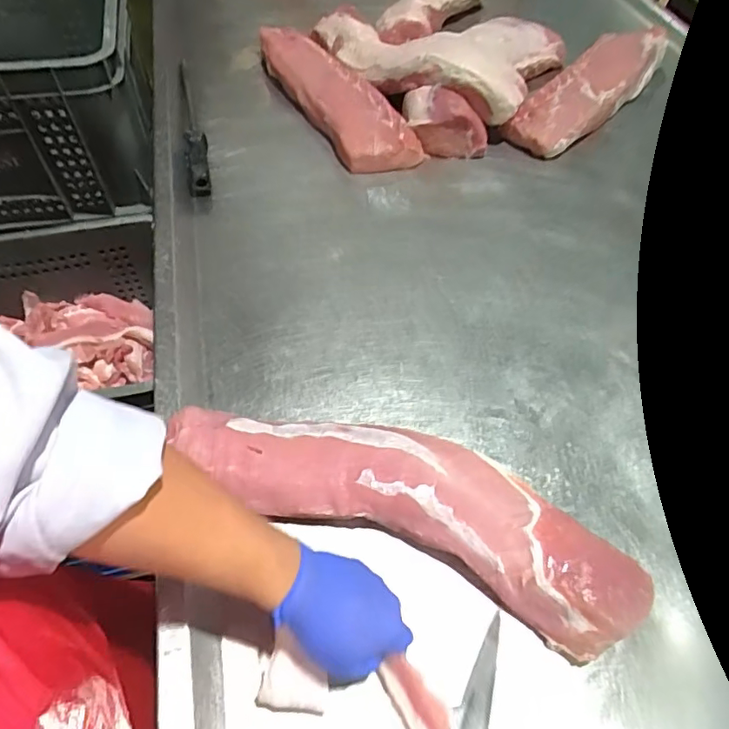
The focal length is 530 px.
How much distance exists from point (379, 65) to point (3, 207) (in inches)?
26.72

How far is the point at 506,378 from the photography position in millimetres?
644

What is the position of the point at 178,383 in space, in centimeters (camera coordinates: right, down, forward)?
(-20.5, 2.1, 58.9)

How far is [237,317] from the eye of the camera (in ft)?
2.230

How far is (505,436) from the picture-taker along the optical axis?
0.600 m

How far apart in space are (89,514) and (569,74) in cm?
109.1

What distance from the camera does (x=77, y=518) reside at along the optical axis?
0.310m

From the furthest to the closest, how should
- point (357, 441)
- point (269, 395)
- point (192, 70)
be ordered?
point (192, 70)
point (269, 395)
point (357, 441)

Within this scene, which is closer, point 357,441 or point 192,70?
point 357,441

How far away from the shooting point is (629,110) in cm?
105.1

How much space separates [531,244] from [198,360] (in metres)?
0.521

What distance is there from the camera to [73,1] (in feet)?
2.933

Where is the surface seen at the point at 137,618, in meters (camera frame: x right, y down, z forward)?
(-0.258, 0.288, 0.606)

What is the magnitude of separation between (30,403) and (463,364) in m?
0.472

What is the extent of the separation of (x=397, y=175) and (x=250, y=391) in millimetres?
480

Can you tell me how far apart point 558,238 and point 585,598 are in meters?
0.552

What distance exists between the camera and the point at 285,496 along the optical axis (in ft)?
1.665

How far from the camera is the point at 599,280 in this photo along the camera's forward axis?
2.493 ft

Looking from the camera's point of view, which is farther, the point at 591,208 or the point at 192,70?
the point at 192,70

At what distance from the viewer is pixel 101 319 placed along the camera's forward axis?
3.180 feet

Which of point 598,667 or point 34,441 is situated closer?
point 34,441

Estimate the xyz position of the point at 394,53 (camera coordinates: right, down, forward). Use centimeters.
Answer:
(5.6, -58.5, 100.2)

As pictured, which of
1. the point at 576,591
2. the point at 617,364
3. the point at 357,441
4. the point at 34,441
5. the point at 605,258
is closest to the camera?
the point at 34,441
